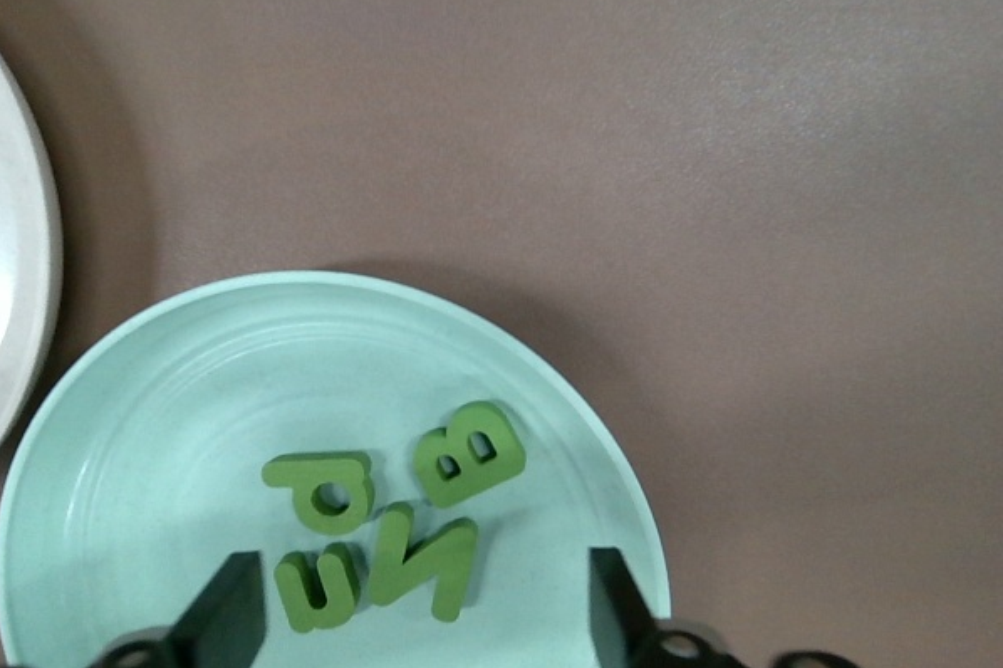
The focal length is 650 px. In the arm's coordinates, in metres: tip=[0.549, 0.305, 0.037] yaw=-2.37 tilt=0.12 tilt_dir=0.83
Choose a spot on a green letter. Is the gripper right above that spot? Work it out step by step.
Green letter: at (401, 569)
Where the gripper would land: (445, 514)
Offset right in the picture ≈ -0.013 m
Offset up in the picture ≈ -0.018 m
Picture right, in the arm's axes = (cos(yaw), sin(yaw)) = (cos(-2.37), sin(-2.37)) = (-0.717, -0.697)
Picture up, in the arm's axes = (-sin(yaw), cos(yaw)) = (0.697, -0.717)
Move = offset right * picture right + offset up * picture up = -0.013 * (-0.717, -0.697) + (-0.018) * (0.697, -0.717) = (-0.003, 0.022) m
Target = tip + move = (0.549, 0.305) + (-0.003, 0.022) = (0.546, 0.327) m
Distance to move = sqrt((-0.003)^2 + 0.022^2) = 0.022 m
Lined up (within 0.02 m)? 0.022 >= 0.02, so no
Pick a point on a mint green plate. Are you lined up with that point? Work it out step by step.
Mint green plate: at (133, 494)
Where the gripper would land: (445, 514)
Offset right in the picture ≈ -0.103 m
Offset up in the picture ≈ 0.001 m
Picture right, in the arm's axes = (cos(yaw), sin(yaw)) = (cos(-2.37), sin(-2.37)) = (-0.717, -0.697)
Picture up, in the arm's axes = (-sin(yaw), cos(yaw)) = (0.697, -0.717)
Move = offset right * picture right + offset up * picture up = -0.103 * (-0.717, -0.697) + 0.001 * (0.697, -0.717) = (0.075, 0.071) m
Target = tip + move = (0.549, 0.305) + (0.075, 0.071) = (0.624, 0.376) m
Distance to move = sqrt(0.075^2 + 0.071^2) = 0.103 m
Lined up (within 0.02 m)? 0.103 >= 0.02, so no
